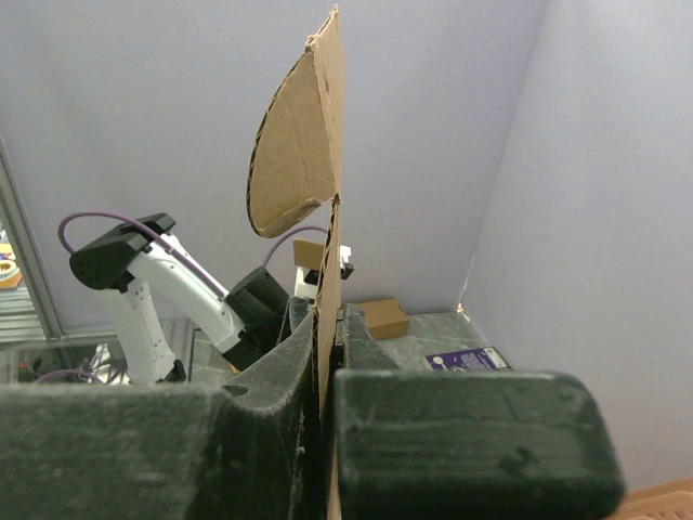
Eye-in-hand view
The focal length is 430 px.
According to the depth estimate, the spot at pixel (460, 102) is 91.2 cm from the camera.
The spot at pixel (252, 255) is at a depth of 99.5 cm.
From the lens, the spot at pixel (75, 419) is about 3.2 cm away.
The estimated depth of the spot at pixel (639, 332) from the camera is 69.1 cm.
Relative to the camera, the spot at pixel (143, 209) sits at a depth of 87.5 cm.
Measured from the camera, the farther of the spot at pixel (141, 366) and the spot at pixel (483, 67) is the spot at pixel (483, 67).
